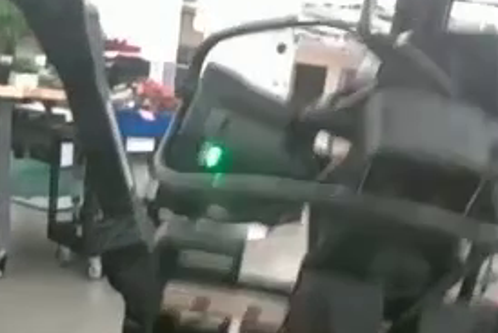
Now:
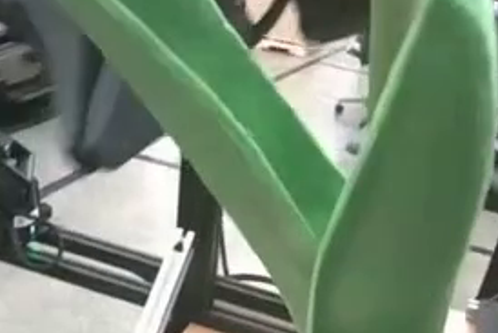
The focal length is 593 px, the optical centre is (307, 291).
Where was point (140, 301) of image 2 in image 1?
out of view
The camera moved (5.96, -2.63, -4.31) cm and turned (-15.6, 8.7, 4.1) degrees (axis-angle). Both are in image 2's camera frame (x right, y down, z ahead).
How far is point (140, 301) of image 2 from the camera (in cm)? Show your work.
Match in image 1: out of view, so can't triangulate
Depth ~ 64.2 cm
